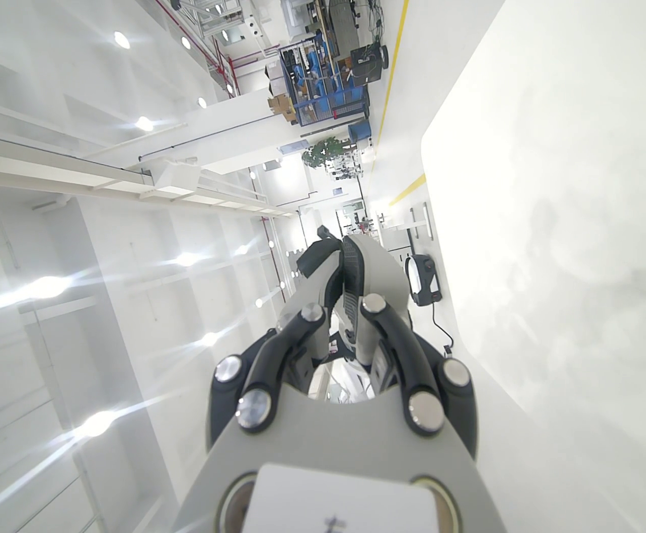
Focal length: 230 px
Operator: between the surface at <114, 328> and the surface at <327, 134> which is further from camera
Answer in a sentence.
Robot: In terms of distance to the camera, between the surface at <114, 328> and the surface at <327, 134> the larger belongs to the surface at <327, 134>.
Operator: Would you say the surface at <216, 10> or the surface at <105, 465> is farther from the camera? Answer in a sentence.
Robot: Comparing how far the surface at <216, 10> and the surface at <105, 465> are from the camera, the farther is the surface at <105, 465>.
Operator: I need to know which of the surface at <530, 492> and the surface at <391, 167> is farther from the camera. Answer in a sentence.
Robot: Given the surface at <530, 492> and the surface at <391, 167>, the farther one from the lens is the surface at <391, 167>.
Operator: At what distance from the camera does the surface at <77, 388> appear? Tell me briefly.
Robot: The surface at <77, 388> is at a depth of 3.42 metres.
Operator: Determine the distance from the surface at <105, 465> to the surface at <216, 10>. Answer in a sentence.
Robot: The distance separating the surface at <105, 465> and the surface at <216, 10> is roughly 6.27 metres.
